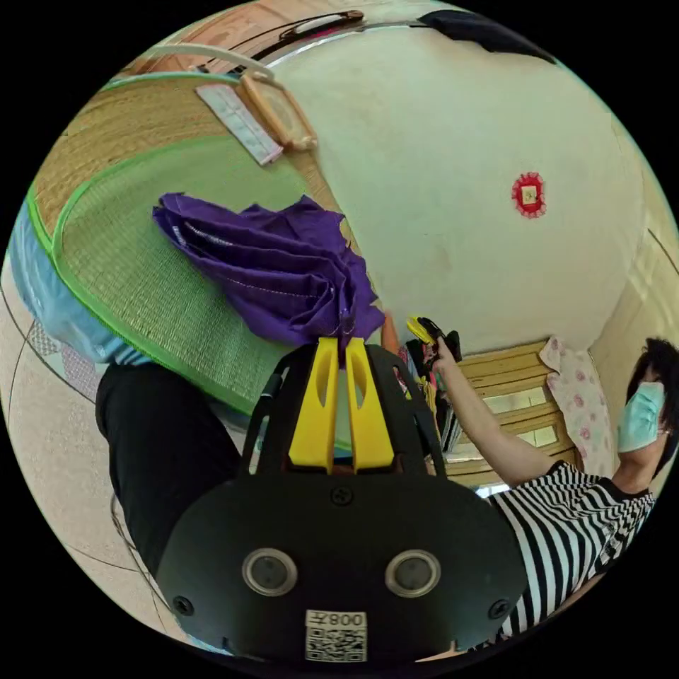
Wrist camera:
1. Give me the range from the camera to the spot at pixel (391,507).
Its depth is about 43 mm.
2. How much farther away does the spot at pixel (367,432) sit than the spot at pixel (415,515)?
31 mm, approximately.
3. What's the range from the camera to the spot at pixel (363,496)?
I'd say 46 mm.
4. How far apart are the spot at pixel (391,507) and the spot at pixel (309,480) in real space, point to point?
I get 25 mm.
5. Where along the depth axis is the spot at pixel (309,480), counting from the camera?
Estimated at 51 mm.
6. What's the depth of the spot at pixel (357,508) in this frame?
Looks like 44 mm.
7. Tell me how far it is between the spot at pixel (367,432) and the spot at pixel (357,508).
Roughly 31 mm.
8. How far would I have to move to get from the spot at pixel (363,496) to the spot at pixel (245,493) in a straight line?
About 35 mm.
